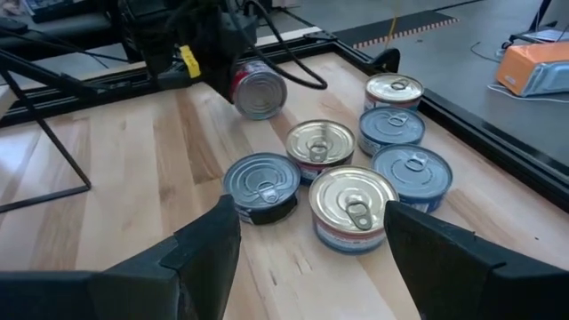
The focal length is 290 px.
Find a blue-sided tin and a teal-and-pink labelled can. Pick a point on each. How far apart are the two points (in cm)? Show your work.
Blue-sided tin: at (261, 179), depth ≈ 32.3 cm
Teal-and-pink labelled can: at (394, 90), depth ≈ 43.3 cm
Difference across the image ≈ 22.8 cm
Depth difference = 43.3 - 32.3 = 11.0 cm
Distance = √(difference across the image² + depth difference²) = √(22.8² + 11.0²) = 25.3 cm
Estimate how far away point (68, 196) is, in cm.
36.4
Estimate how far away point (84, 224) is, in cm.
32.8
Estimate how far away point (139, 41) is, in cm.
50.0
